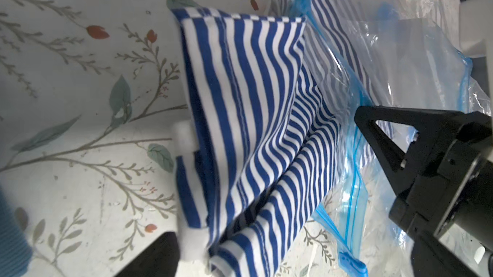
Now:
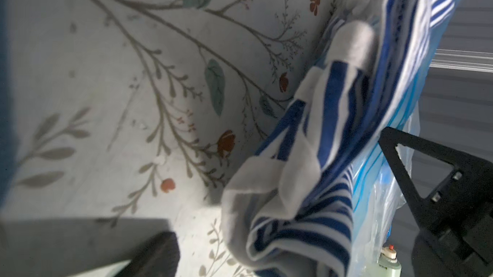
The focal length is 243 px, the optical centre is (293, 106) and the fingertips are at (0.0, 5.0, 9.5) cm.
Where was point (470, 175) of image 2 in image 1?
[428, 133]
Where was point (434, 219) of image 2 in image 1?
[406, 185]
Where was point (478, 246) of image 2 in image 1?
[417, 206]
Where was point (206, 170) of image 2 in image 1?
[178, 209]
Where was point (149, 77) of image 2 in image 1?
[109, 177]
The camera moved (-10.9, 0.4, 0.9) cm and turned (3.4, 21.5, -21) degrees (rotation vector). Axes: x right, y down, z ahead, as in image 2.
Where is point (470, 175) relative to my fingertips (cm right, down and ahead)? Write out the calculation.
In image 1: (428, 133)
Lens distortion: small
Without the rotation = (428, 133) rotated by (-3.4, -21.5, 21) degrees = (309, 170)
Parallax in x = 309 - 470 = -161 px
Pixels from centre = 309 - 293 = 16 px
Depth = (focal length * move right - pixels from centre * move ahead) / parallax = (243 * (-10.9) - 16 * 0.9) / (-161) = (-2648.7 - 14.4) / (-161) = -2663.1 / (-161) = 16.5 cm
Right of the camera ~ 12.1 cm
Down from the camera ~ 4.4 cm
From the fingertips = (right, down, depth) - fingertips = (12.1, 4.4, 16.5) - (0.0, 5.0, 9.5) = (12.1, -0.6, 7.0) cm
Between the fingers? no
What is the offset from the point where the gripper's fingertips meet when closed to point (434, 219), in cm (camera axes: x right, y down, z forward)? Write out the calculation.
In image 1: (406, 185)
Lens distortion: small
Without the rotation = (406, 185) rotated by (-3.4, -21.5, 21) degrees = (275, 212)
Parallax in x = 275 - 434 = -159 px
Pixels from centre = 275 - 293 = -18 px
Depth = (focal length * move right - pixels from centre * move ahead) / parallax = (243 * (-10.9) - (-18) * 0.9) / (-159) = (-2648.7 - (-16.2)) / (-159) = -2632.5 / (-159) = 16.6 cm
Right of the camera ~ 9.7 cm
Down from the camera ~ 7.2 cm
From the fingertips = (right, down, depth) - fingertips = (9.7, 7.2, 16.6) - (0.0, 5.0, 9.5) = (9.7, 2.2, 7.1) cm
Between the fingers? no
